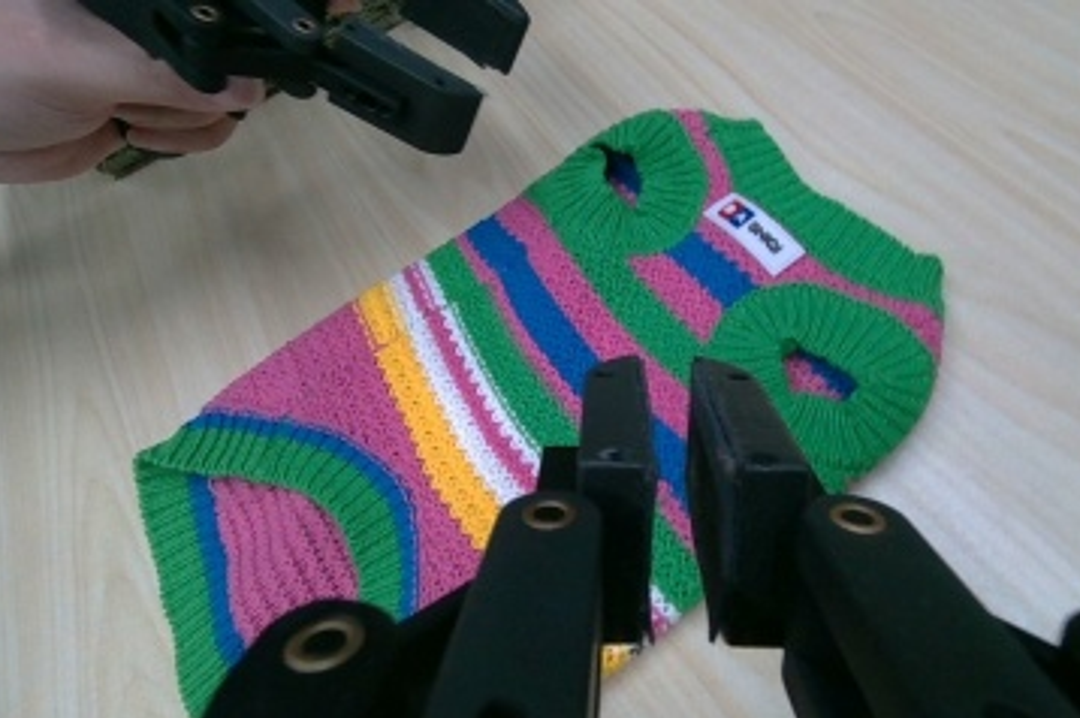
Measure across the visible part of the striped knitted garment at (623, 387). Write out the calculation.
Physical span ≈ 26.4 cm
Opposite edges: (182, 683), (868, 223)
Span in the image = √((868 − 182)² + (683 − 223)²) = 826 px
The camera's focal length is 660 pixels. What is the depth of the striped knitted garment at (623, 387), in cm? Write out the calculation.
Depth = focal length × physical span ÷ span in the image = 660 × 26.4 ÷ 826 = 21.1 cm
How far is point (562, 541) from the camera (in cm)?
6.3
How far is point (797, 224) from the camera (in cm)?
22.8
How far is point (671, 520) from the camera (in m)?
0.19
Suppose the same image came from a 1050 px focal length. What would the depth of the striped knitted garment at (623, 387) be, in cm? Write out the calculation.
Depth = focal length × physical span ÷ span in the image = 1050 × 26.4 ÷ 826 = 33.6 cm
